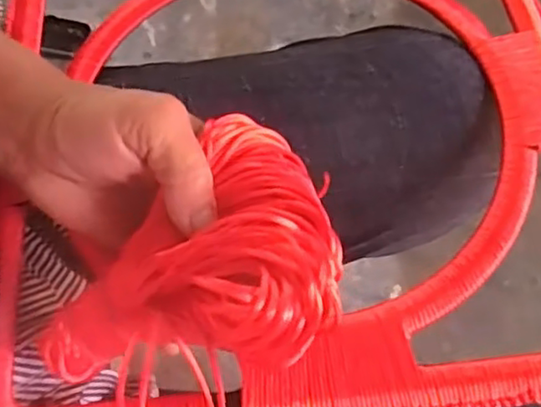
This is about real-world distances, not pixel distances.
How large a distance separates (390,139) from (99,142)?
0.166 m

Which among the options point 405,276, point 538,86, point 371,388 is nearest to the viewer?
point 371,388

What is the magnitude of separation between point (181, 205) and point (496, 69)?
0.214 metres

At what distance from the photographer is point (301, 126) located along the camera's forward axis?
1.176 ft

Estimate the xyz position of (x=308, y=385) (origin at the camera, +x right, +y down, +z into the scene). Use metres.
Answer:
(0.018, 0.083, 0.302)

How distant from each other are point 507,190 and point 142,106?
0.197 metres

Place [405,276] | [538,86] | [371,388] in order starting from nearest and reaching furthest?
[371,388] < [538,86] < [405,276]

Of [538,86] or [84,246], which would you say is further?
[538,86]

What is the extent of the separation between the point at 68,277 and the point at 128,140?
0.384 feet

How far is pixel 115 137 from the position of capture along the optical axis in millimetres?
271

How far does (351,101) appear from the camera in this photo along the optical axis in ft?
1.181

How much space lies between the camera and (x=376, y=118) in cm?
35.7

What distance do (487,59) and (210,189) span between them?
203 mm

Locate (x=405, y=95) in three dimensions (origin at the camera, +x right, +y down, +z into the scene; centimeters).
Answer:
(7.6, -6.1, 35.8)

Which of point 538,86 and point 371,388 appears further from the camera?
point 538,86

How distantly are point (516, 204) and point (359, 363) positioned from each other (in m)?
0.118

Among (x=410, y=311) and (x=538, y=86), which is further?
(x=538, y=86)

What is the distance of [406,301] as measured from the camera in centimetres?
32.0

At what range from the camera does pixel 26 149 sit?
0.292 meters

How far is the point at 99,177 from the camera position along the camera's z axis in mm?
287

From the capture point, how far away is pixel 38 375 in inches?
12.52

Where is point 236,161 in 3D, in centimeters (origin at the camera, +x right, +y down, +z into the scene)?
(-1.6, -1.9, 29.3)

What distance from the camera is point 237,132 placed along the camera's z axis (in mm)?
299
